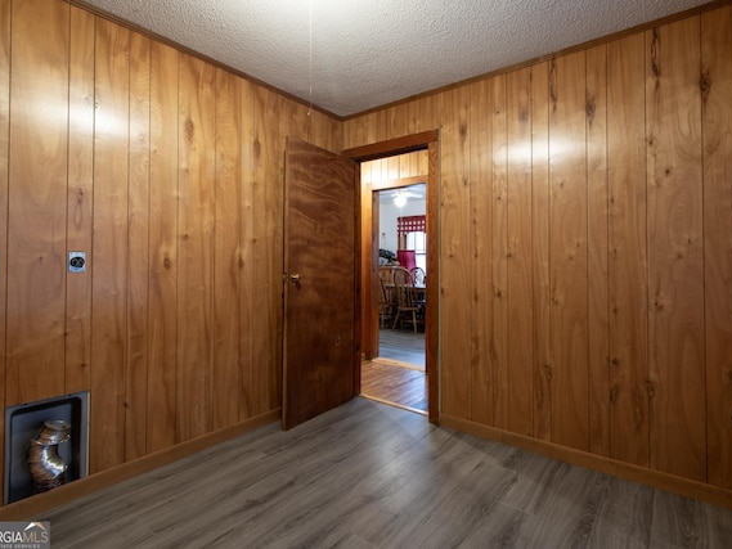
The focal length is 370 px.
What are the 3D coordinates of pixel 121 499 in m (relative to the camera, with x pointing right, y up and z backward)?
(-1.21, -1.12, -1.87)

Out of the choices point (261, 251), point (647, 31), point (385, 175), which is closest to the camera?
point (647, 31)

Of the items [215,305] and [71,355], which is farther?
[215,305]

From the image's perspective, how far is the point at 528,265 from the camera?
233 centimetres

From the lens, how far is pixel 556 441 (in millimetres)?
2216

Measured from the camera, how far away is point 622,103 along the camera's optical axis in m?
2.01

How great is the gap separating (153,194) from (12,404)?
3.91ft

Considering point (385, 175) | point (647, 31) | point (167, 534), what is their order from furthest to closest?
1. point (385, 175)
2. point (647, 31)
3. point (167, 534)

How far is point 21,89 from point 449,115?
2414 mm

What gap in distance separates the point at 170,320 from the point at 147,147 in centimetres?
101

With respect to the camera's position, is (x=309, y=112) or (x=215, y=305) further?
(x=309, y=112)

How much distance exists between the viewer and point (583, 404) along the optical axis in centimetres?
213

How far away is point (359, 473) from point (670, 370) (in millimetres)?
1775

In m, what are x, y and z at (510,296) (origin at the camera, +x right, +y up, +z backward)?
(0.97, -0.15, -2.41)

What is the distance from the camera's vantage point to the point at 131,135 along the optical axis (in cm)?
206

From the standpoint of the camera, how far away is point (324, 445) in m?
2.41

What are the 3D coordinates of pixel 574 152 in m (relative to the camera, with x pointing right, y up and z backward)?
(1.26, 0.74, -2.16)

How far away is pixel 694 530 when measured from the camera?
158 centimetres

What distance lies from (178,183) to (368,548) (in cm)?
217

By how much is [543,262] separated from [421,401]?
1.59 m

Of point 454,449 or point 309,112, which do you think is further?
point 309,112

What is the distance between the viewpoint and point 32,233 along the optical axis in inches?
69.4

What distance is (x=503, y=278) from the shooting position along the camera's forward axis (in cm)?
243
